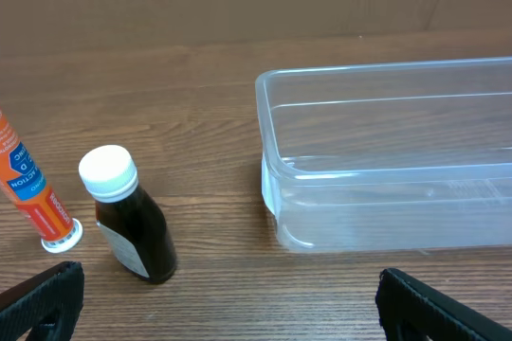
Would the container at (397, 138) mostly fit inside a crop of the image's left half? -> no
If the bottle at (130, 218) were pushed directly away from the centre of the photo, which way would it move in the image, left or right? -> left
